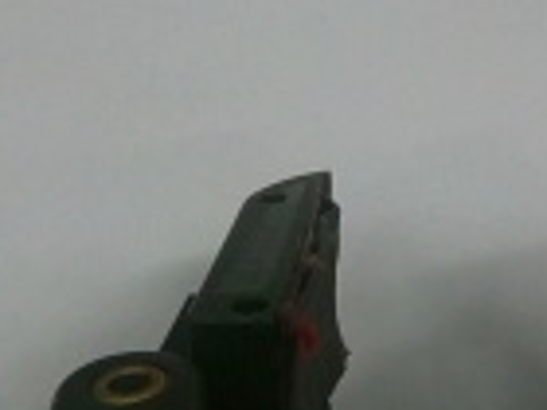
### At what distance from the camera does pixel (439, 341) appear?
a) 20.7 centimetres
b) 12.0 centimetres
b) 12.0 centimetres

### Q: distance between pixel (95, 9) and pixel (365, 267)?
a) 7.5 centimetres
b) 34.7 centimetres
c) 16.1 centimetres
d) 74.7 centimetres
a) 7.5 centimetres

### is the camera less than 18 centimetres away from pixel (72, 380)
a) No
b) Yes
b) Yes

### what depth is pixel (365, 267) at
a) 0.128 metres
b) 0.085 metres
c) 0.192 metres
a) 0.128 metres

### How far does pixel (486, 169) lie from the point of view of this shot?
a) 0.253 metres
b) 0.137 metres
b) 0.137 metres

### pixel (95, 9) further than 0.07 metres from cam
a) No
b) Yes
b) Yes

